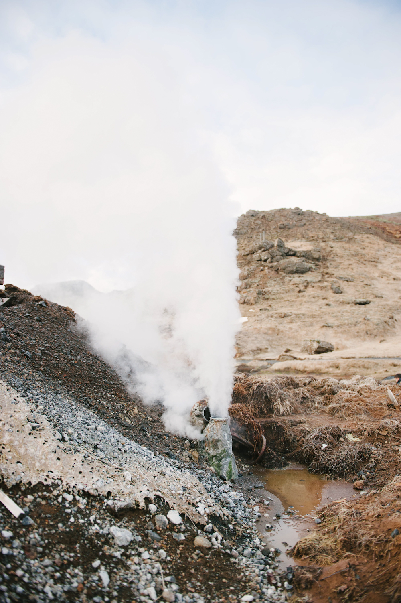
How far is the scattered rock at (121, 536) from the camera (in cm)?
386.3
